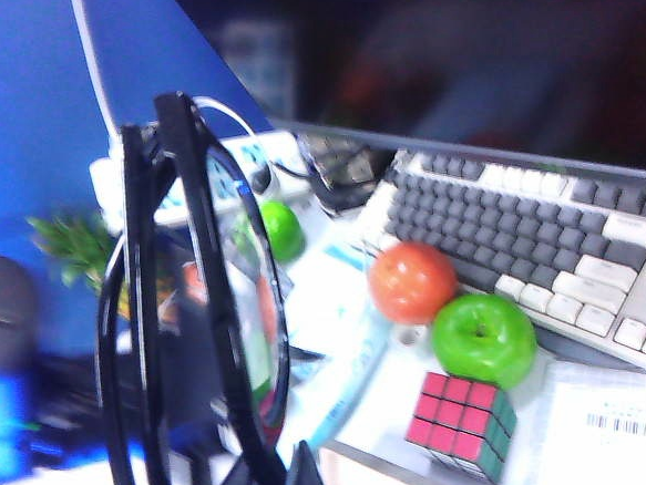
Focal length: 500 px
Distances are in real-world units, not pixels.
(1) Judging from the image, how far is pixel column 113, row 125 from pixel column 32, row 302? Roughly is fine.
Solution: around 0.49 meters
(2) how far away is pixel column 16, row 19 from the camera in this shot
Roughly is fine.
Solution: around 0.56 meters
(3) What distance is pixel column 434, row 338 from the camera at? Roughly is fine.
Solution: around 0.41 meters
